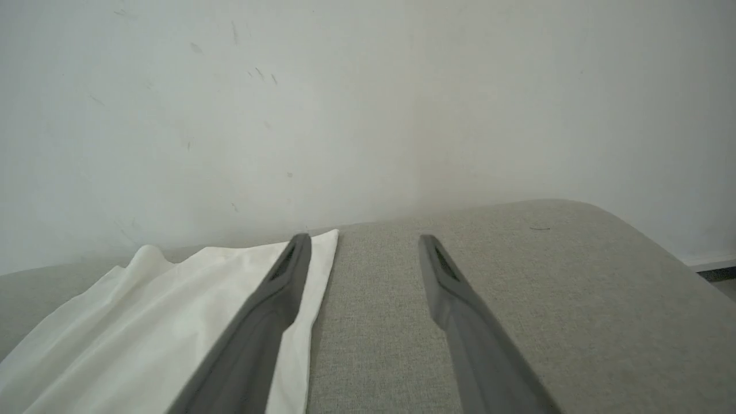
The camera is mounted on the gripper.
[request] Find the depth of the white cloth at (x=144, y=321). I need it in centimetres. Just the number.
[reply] 26.1
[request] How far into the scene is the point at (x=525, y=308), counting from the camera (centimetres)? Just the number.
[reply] 21.6
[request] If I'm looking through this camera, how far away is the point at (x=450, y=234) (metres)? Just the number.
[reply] 0.318
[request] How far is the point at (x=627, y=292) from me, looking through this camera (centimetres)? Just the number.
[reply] 21.9
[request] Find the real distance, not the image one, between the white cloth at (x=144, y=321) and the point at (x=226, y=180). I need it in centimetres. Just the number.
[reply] 28.1
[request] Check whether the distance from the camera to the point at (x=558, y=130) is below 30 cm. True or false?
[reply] false
